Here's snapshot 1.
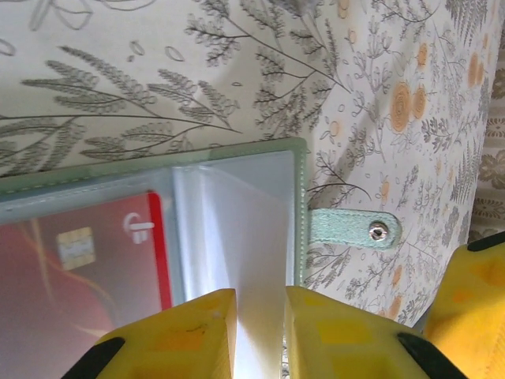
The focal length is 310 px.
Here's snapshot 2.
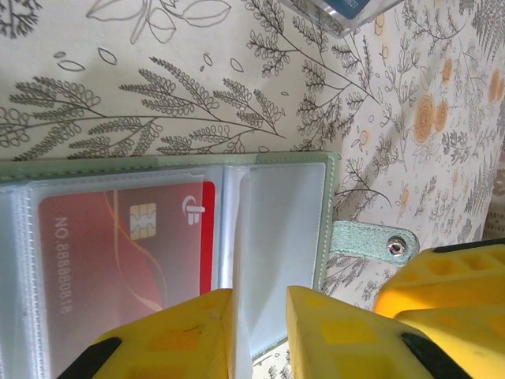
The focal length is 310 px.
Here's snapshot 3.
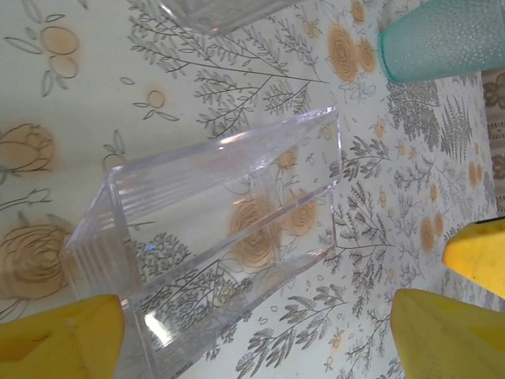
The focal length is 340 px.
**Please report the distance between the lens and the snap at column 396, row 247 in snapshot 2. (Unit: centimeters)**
17.4

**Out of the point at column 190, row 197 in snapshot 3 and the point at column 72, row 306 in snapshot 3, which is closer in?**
point at column 72, row 306 in snapshot 3

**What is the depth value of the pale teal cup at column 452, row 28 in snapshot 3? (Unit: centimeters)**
26.4

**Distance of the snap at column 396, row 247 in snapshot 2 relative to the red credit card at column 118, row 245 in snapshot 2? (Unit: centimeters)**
14.8

